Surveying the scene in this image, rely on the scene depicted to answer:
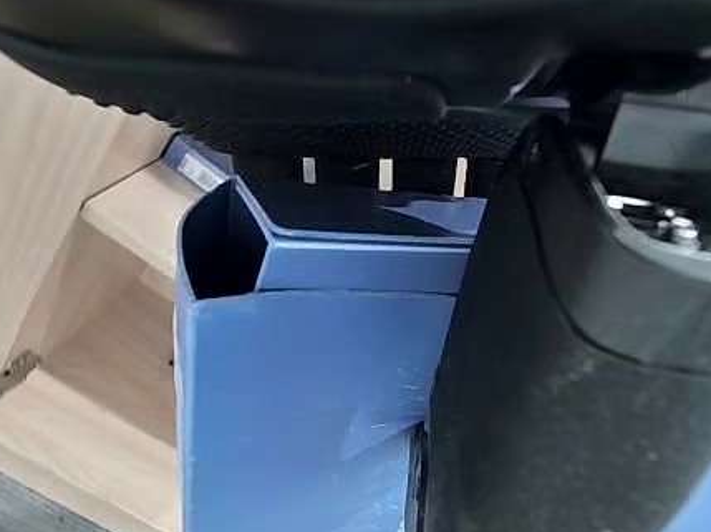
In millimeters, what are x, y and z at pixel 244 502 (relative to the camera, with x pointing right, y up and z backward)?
(-25, -55, -123)

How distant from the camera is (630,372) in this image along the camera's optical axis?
0.195ft

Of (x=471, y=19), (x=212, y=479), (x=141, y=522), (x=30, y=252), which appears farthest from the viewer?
(x=141, y=522)

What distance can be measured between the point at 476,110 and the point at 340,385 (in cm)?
5.8

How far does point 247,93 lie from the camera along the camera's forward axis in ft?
0.20

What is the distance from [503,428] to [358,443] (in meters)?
0.05

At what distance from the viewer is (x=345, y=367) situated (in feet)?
0.32

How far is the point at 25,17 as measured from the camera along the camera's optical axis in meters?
0.06

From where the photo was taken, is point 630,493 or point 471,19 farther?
point 630,493

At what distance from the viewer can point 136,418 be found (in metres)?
0.71

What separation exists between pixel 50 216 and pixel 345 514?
0.38 m

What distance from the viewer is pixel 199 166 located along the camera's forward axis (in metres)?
0.52

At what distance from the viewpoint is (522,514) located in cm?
7.6

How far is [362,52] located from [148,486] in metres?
0.74

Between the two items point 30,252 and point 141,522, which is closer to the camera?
point 30,252

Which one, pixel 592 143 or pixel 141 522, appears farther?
pixel 141 522

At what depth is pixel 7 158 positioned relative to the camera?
32.0 cm

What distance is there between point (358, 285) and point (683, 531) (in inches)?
7.11

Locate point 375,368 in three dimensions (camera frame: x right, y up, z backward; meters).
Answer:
(0.004, -0.020, -0.100)

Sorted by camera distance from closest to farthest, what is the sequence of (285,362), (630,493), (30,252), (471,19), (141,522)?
(471,19) → (630,493) → (285,362) → (30,252) → (141,522)

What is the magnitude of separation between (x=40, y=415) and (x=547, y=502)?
0.72 meters

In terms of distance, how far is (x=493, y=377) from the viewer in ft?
0.23

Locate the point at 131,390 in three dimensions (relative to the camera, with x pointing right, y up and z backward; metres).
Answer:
(-0.304, -0.169, -0.725)
